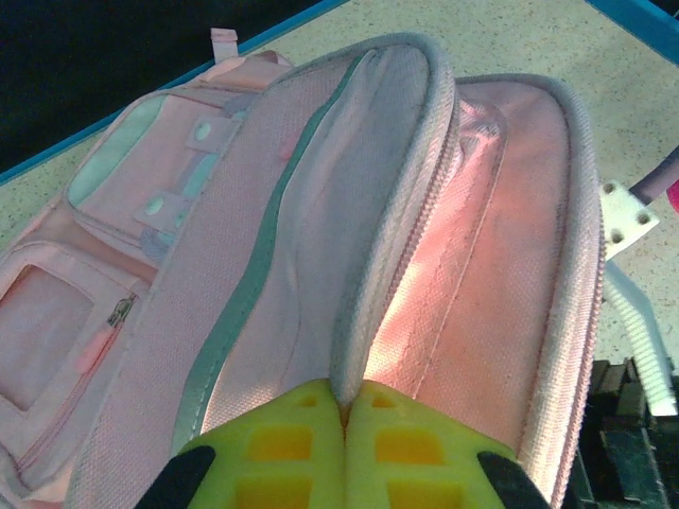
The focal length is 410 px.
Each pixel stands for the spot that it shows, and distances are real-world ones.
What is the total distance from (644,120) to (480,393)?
1.458ft

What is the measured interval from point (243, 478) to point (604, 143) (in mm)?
454

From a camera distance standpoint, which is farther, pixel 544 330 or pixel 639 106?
pixel 639 106

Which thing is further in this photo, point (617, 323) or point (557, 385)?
point (617, 323)

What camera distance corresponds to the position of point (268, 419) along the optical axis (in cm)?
7.3

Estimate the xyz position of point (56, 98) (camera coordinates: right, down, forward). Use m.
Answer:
(-0.257, -0.142, 0.371)

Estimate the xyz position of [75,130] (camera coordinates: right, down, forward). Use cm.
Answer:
(-26.1, -12.2, 40.5)

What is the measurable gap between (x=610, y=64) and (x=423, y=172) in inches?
18.52

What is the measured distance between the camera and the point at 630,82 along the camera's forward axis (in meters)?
0.425

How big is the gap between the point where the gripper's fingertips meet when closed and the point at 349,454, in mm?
31

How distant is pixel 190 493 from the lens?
0.054m

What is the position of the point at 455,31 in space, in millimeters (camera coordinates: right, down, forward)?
(127, -244, 449)

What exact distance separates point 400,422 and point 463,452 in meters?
0.012

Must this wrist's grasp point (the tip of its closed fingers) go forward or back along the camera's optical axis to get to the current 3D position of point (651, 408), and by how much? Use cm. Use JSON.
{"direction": "forward", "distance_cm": 4.2}

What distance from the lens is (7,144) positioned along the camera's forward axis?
0.373 m

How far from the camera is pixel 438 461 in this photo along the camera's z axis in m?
0.061

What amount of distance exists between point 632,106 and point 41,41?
1.788 ft

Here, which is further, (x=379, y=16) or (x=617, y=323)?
(x=379, y=16)

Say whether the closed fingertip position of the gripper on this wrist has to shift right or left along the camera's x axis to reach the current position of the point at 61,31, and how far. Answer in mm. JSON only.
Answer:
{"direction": "left", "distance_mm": 230}

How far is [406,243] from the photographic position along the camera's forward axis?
3.62 inches

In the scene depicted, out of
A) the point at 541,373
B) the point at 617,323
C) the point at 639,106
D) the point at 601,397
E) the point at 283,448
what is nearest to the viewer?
the point at 283,448

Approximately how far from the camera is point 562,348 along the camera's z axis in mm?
89

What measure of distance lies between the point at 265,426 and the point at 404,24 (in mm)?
481

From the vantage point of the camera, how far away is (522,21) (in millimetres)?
456

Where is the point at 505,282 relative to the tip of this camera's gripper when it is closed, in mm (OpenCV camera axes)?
(41, -27, 11)

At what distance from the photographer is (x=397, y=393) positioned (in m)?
0.084

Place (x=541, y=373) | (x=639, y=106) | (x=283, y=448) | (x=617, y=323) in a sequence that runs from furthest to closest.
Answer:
(x=639, y=106), (x=617, y=323), (x=541, y=373), (x=283, y=448)
